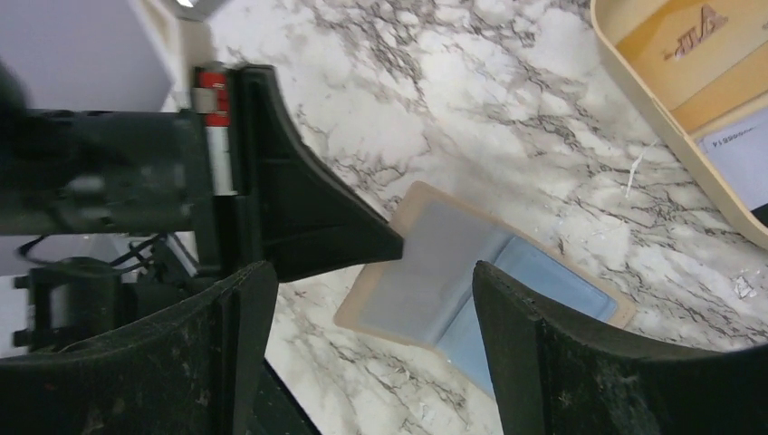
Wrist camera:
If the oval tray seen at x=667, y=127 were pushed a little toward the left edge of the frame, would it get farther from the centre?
No
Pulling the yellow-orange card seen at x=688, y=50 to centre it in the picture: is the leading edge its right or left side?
Left
